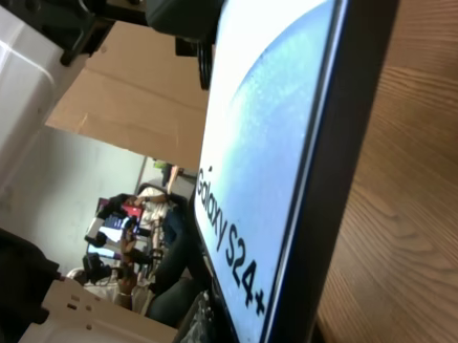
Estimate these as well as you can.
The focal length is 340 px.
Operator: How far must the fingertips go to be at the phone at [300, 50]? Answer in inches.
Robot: The gap is 2.8 in.
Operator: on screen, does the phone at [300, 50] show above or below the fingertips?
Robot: The phone at [300, 50] appears above the fingertips in the picture.
